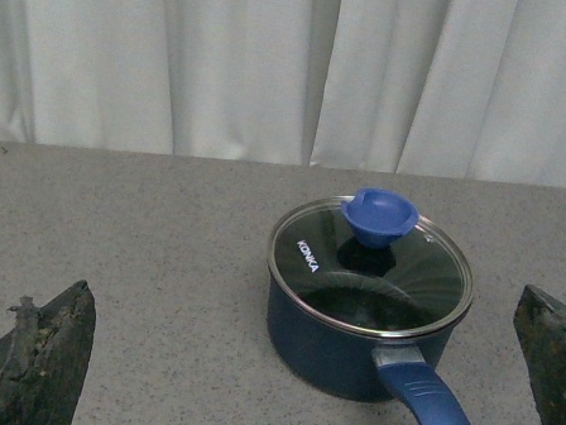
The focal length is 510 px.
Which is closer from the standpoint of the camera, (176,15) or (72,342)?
(72,342)

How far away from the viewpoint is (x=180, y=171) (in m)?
0.686

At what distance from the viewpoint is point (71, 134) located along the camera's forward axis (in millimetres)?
707

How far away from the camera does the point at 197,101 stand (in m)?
0.687

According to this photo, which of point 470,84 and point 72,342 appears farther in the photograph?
point 470,84

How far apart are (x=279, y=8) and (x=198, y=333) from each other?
0.387 m

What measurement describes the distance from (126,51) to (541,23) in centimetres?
51.2

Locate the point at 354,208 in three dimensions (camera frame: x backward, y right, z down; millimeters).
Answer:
(-409, 57, -4)

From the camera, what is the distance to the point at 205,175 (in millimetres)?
683

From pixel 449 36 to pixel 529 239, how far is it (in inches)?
10.42

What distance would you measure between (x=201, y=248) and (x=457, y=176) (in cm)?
39.8

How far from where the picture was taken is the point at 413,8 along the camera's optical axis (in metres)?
0.613

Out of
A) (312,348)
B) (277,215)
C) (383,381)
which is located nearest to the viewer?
(383,381)

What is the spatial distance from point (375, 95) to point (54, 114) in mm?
443

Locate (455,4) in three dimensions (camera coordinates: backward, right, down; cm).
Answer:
(-58.3, 19.7, -23.8)

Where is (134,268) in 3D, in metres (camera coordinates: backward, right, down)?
(-0.515, -0.154, 0.058)

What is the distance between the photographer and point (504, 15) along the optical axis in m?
0.596

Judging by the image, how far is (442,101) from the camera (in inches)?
25.95

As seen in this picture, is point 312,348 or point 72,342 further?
point 312,348

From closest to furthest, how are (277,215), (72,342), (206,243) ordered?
(72,342), (206,243), (277,215)

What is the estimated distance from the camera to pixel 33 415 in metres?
0.074

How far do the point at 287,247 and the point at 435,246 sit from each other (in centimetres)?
13.1

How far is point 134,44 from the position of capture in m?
0.629
